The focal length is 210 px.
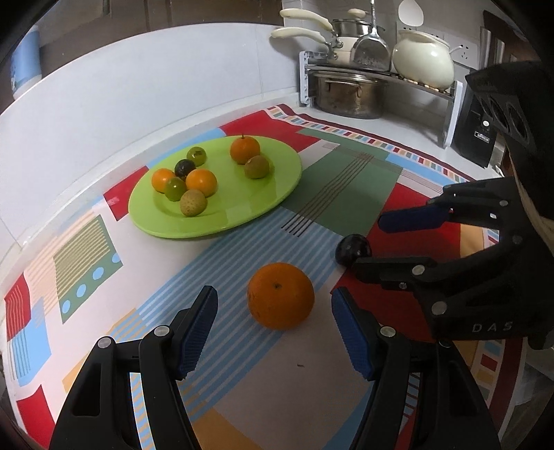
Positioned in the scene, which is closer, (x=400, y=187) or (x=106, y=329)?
(x=106, y=329)

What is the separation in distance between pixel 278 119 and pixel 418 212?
0.38 meters

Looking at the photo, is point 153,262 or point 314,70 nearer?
point 153,262

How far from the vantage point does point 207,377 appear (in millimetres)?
109

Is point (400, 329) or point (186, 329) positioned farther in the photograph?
point (400, 329)

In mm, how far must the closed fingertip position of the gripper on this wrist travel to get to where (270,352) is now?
42

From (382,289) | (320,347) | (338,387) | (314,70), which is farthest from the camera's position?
(314,70)

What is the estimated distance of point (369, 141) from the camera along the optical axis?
33.7 cm

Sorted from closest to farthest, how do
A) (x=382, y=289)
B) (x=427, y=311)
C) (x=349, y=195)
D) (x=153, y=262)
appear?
(x=427, y=311) → (x=382, y=289) → (x=153, y=262) → (x=349, y=195)

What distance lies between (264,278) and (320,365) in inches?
2.62

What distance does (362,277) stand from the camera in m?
0.13

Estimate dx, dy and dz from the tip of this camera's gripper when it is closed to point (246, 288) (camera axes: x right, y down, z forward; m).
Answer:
(-0.021, 0.006, 0.025)

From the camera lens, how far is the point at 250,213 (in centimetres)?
18.6

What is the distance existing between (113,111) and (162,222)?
22.5cm

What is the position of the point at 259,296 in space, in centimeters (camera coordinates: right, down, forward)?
(-0.8, 3.5, 11.6)

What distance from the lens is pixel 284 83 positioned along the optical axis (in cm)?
45.5

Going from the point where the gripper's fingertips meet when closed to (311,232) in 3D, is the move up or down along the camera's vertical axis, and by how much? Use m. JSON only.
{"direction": "up", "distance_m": 0.037}

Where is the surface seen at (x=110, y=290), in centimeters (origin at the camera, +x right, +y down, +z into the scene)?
(-15.7, 5.4, 15.5)

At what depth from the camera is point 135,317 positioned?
0.453 ft

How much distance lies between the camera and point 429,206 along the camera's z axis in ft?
0.40

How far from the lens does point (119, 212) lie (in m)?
0.24

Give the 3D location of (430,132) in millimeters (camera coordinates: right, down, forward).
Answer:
(433, -285, 419)

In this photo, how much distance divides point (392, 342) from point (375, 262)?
2.31 inches

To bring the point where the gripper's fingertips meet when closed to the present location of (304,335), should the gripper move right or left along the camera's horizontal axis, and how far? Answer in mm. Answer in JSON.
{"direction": "right", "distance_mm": 20}

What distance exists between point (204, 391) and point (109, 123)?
14.23 inches

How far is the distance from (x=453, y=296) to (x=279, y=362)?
0.343 feet

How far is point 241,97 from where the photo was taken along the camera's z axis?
39.2 cm
